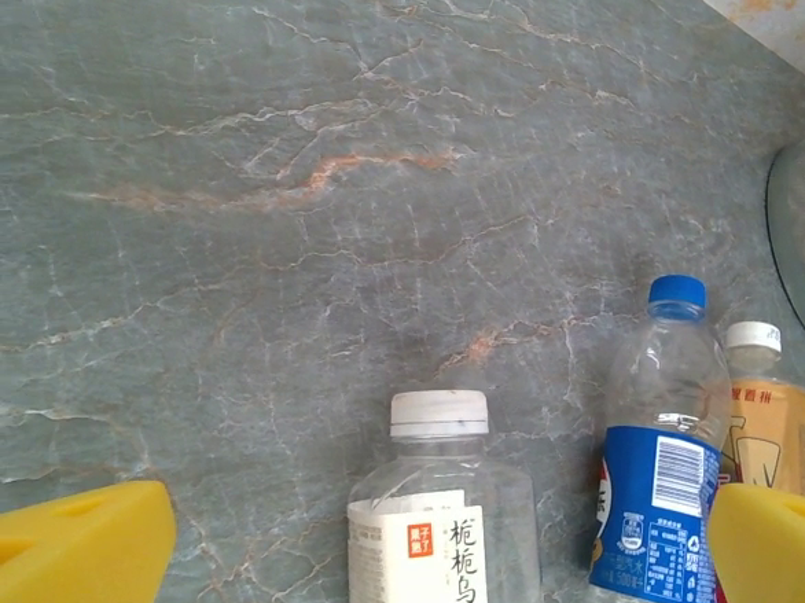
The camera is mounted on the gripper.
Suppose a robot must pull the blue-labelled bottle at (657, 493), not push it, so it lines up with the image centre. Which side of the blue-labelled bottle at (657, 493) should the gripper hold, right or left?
left
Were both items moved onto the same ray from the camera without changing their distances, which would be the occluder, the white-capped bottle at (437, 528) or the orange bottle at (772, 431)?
the white-capped bottle
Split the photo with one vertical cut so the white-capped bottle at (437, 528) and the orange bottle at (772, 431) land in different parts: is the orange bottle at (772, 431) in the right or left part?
right
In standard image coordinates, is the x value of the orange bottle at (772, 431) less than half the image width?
no
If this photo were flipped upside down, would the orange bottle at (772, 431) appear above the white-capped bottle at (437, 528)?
no
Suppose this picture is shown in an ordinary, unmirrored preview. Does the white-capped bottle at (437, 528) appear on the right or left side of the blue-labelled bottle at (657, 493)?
left
